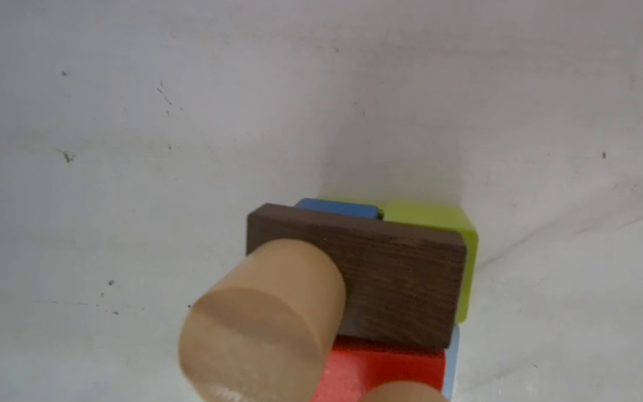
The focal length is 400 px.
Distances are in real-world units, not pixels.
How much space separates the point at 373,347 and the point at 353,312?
0.041ft

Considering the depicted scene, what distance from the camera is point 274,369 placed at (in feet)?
0.272

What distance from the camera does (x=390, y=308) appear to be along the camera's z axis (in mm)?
107

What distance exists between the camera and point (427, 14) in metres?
0.145

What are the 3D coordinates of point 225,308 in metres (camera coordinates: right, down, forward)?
(-0.018, 0.020, 0.083)

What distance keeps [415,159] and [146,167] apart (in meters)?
0.110

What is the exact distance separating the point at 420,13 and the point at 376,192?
0.211 feet

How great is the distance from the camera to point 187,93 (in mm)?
171

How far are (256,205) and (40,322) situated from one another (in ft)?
0.389

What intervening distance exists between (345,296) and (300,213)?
0.083 feet

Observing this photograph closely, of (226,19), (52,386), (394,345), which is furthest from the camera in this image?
(52,386)

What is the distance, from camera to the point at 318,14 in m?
0.154

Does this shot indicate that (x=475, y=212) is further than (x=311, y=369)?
Yes

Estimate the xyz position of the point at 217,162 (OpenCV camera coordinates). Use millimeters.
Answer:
(-40, -14, 175)

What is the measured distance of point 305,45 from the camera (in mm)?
157

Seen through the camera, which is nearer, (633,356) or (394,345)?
(394,345)

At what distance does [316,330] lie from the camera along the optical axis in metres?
0.081

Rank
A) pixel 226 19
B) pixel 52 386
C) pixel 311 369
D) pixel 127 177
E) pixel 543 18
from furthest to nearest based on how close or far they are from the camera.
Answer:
1. pixel 52 386
2. pixel 127 177
3. pixel 226 19
4. pixel 543 18
5. pixel 311 369

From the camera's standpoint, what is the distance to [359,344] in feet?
0.371

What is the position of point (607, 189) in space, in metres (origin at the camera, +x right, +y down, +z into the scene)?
(0.114, -0.005, 0.140)

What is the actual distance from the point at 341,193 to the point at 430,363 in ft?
0.253

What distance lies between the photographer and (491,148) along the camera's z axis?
148 mm

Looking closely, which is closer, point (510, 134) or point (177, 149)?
point (510, 134)
